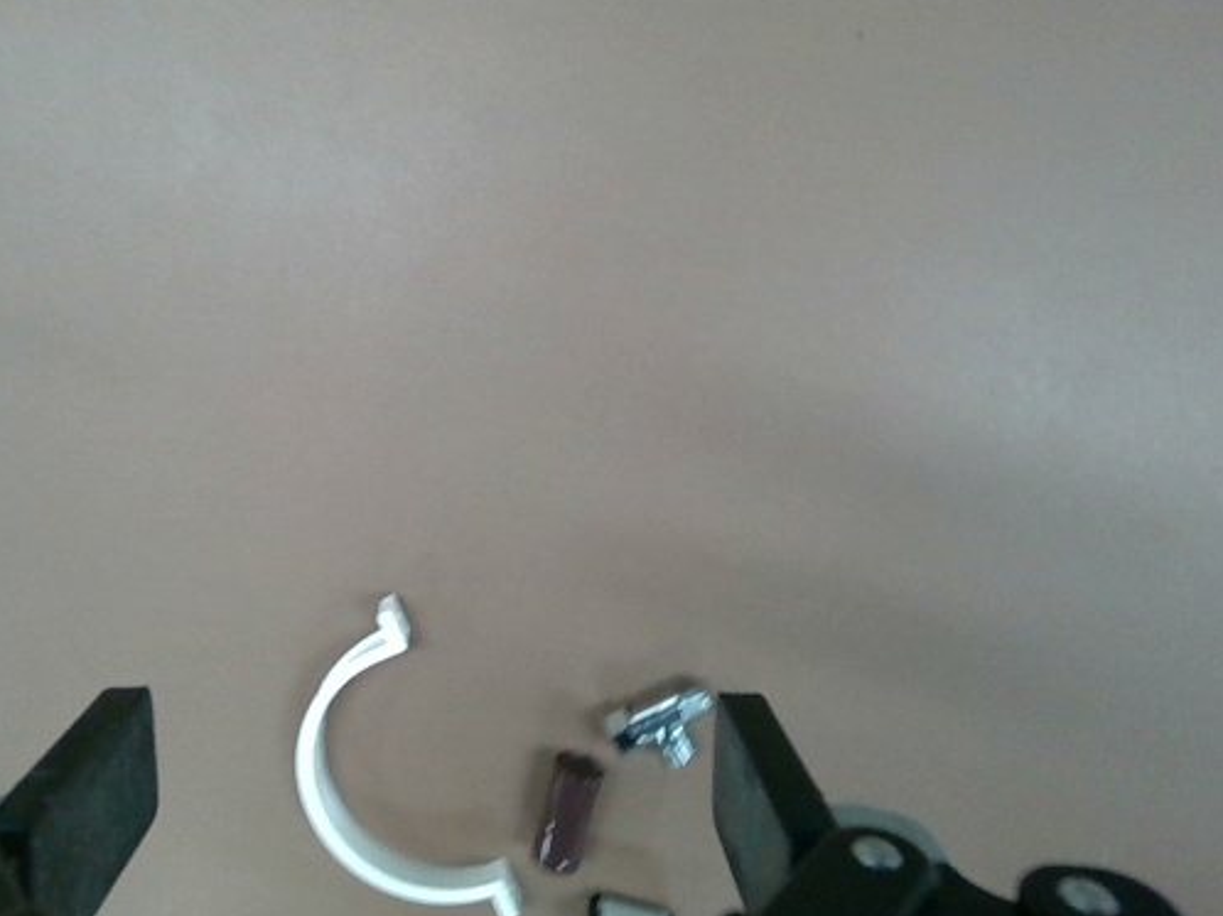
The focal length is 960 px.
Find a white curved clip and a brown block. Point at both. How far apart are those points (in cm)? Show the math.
White curved clip: pixel (315, 779), depth: about 55.0 cm
Brown block: pixel (566, 811), depth: about 53.6 cm
Offset in the image plane: about 14.5 cm
Depth offset = 55.0 - 53.6 = 1.4 cm
Distance = sqrt(offset in the image plane^2 + depth offset^2) = sqrt(14.5^2 + 1.4^2) = 14.6 cm
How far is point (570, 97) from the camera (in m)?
0.517
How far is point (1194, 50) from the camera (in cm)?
49.5
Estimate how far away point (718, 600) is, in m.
0.541
